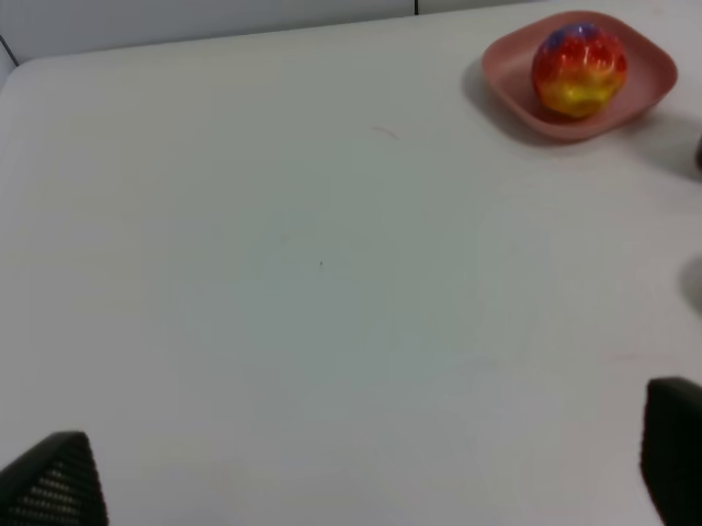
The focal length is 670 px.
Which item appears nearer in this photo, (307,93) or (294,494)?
(294,494)

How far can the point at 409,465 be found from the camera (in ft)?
1.20

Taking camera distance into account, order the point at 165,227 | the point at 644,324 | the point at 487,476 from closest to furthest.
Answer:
the point at 487,476, the point at 644,324, the point at 165,227

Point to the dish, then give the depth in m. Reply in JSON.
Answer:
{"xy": [648, 94], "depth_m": 0.547}

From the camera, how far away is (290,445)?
14.87 inches

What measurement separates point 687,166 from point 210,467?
0.40 meters

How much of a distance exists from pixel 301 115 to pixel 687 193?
307 millimetres

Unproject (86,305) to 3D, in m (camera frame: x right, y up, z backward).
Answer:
(-0.178, -0.031, -0.453)

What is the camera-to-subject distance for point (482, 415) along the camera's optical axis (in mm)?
382

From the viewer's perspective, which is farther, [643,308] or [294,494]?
[643,308]

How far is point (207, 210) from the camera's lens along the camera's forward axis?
1.656 feet

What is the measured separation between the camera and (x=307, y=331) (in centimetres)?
42.7

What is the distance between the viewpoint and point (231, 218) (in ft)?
1.63

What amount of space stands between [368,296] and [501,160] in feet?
0.54

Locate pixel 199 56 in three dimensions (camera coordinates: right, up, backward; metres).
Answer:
(-0.144, 0.193, -0.641)

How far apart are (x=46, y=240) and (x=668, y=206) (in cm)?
45.0

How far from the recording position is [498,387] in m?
0.39

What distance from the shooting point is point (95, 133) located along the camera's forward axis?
575 millimetres
